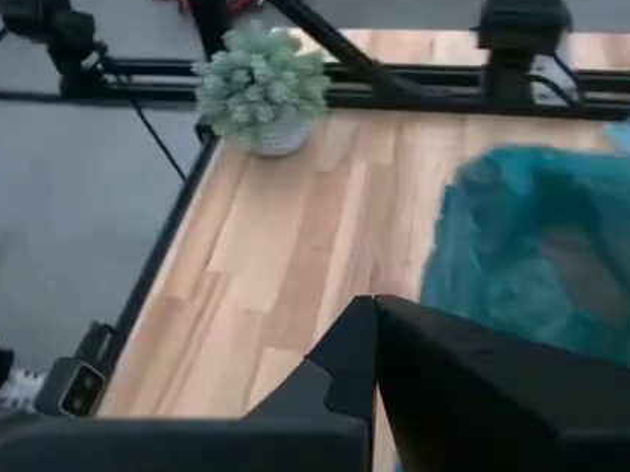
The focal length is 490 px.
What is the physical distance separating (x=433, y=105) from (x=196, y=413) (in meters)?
0.458

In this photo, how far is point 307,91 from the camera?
0.544 meters

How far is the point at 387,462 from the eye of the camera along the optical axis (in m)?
0.406

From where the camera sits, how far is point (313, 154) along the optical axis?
2.042 feet

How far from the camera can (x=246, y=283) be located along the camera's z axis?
52.1 centimetres

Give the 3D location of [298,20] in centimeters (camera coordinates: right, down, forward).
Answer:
(-1.9, -25.4, 57.3)

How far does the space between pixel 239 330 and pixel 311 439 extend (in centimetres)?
46.5

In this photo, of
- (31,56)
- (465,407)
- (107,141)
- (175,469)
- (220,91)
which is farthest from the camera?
(31,56)

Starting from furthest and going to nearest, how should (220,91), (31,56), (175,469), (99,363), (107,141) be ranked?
(31,56) → (107,141) → (220,91) → (99,363) → (175,469)

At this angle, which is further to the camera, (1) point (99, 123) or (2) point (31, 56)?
(2) point (31, 56)

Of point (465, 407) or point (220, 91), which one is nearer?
point (465, 407)

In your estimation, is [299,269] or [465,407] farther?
[299,269]

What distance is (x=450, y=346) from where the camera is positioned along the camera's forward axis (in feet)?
0.223

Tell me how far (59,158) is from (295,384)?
6.669 feet

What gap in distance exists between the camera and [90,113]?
1982 mm

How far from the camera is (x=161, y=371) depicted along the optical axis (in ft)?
1.553

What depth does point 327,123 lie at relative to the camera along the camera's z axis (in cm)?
65.4

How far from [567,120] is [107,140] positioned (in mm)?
1689

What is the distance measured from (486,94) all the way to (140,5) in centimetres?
230.7

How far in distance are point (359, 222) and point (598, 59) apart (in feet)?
1.387

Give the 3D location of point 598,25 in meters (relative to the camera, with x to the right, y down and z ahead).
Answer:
(1.173, -0.872, 1.972)

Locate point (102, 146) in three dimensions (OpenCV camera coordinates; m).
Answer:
(-0.798, -0.337, 1.849)

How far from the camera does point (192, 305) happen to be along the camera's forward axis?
20.17 inches
